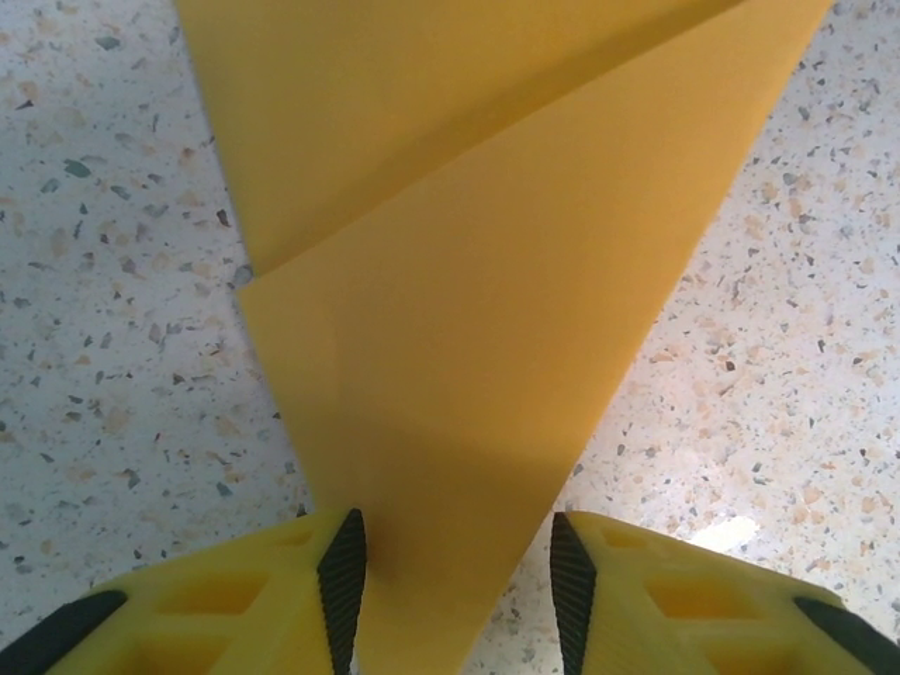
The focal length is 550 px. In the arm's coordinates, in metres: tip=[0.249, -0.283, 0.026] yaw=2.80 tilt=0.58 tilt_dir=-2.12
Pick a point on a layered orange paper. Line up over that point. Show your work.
Layered orange paper: at (480, 186)
Spot straight below the gripper: (450, 524)
Offset right in the picture ≈ 0.004 m
Offset up in the picture ≈ 0.062 m
Picture right, in the arm's axes = (cos(yaw), sin(yaw)) = (cos(2.80), sin(2.80)) = (-0.942, 0.335)
Picture up, in the arm's axes = (-sin(yaw), cos(yaw)) = (-0.335, -0.942)
Move = offset right × picture right + offset up × picture up = 0.004 × (-0.942, 0.335) + 0.062 × (-0.335, -0.942) = (-0.025, -0.057) m
Goal = tip + move = (0.249, -0.283) + (-0.025, -0.057) = (0.224, -0.340) m
Length of the move = √((-0.025)² + (-0.057)²) = 0.062 m
Lined up to begin with (within 0.02 m)? 0.062 ≥ 0.02, so no
